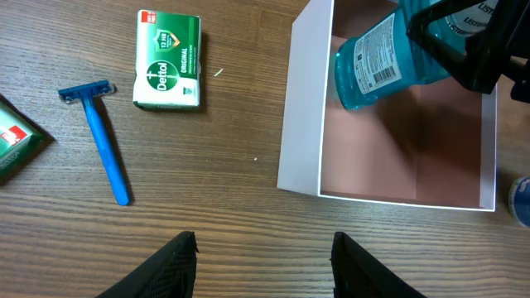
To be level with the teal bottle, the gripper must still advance eighteen centimetres.
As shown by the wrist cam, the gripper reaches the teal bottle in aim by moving up.
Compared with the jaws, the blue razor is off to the left.
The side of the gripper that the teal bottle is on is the right.
